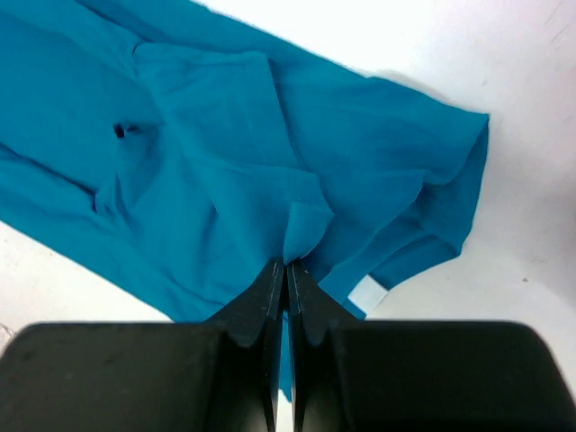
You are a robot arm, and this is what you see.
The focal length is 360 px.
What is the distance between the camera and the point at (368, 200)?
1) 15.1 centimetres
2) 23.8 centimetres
2) 23.8 centimetres

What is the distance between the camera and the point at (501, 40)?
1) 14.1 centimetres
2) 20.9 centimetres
2) 20.9 centimetres

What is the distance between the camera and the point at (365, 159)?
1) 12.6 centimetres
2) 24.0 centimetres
2) 24.0 centimetres

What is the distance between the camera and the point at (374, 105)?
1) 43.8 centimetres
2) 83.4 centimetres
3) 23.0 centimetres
3) 23.0 centimetres

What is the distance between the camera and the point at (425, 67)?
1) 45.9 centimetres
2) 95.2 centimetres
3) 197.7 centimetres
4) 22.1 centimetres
4) 22.1 centimetres

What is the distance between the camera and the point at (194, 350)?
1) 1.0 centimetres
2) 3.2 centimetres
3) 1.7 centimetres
2) 3.2 centimetres

